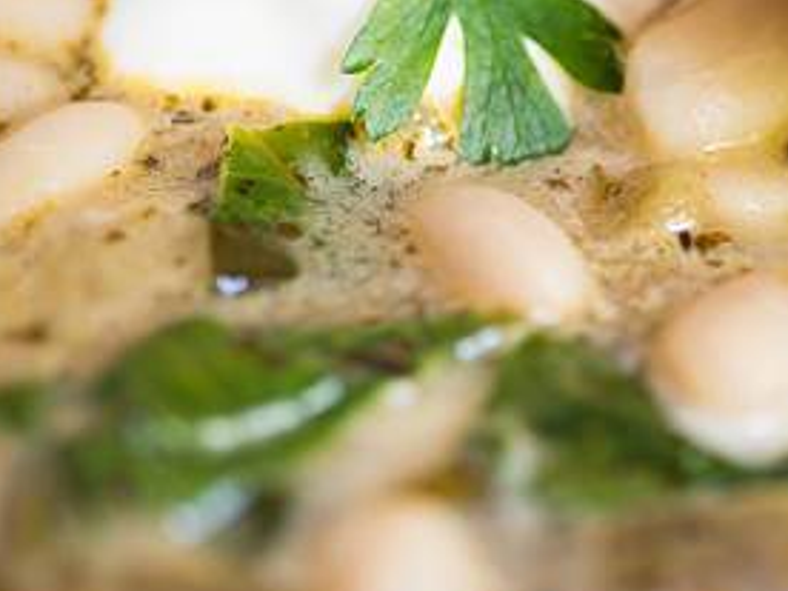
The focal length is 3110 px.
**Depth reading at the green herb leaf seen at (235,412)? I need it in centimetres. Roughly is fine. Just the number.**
19

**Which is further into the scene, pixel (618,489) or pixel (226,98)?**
pixel (226,98)

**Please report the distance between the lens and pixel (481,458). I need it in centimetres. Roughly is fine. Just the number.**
19

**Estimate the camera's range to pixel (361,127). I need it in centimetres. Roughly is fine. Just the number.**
22

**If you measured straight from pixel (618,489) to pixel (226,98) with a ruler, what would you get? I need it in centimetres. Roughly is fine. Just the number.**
5

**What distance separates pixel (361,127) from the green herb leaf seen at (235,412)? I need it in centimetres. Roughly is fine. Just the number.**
3

